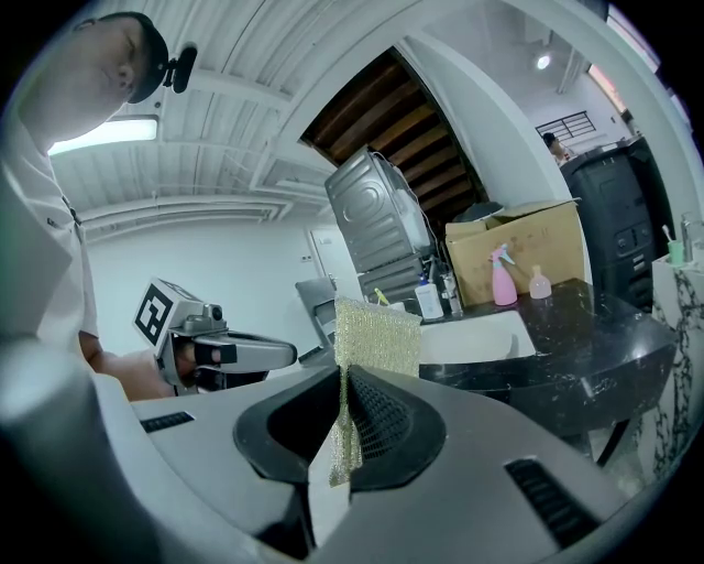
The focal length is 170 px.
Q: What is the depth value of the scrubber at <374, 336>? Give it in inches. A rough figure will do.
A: approx. 5 in
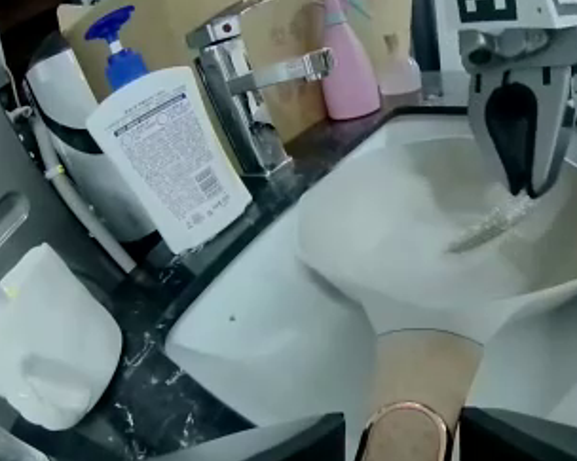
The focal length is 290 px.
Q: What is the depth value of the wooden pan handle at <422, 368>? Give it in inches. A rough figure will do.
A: approx. 4 in
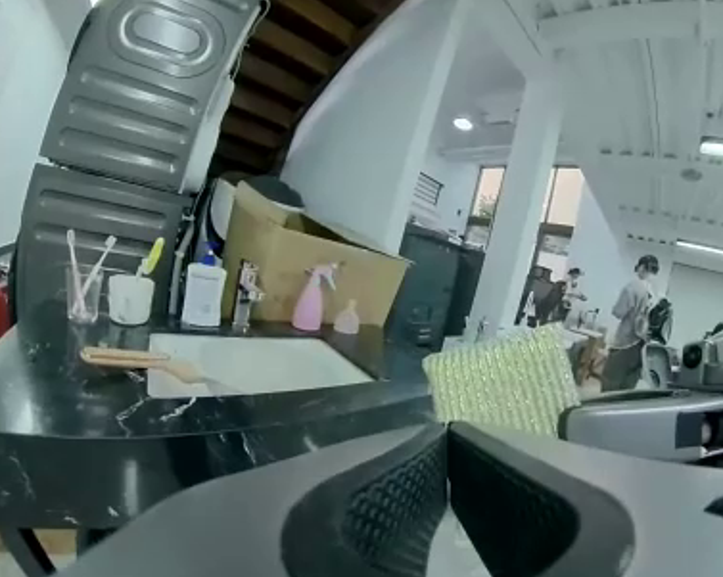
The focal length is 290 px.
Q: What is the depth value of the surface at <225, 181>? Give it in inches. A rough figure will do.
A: approx. 65 in
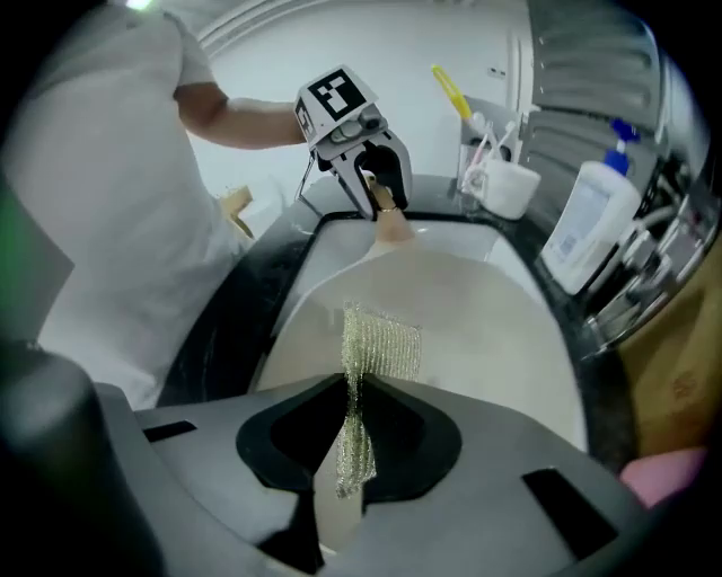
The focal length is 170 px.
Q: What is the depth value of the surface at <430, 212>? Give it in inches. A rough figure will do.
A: approx. 10 in
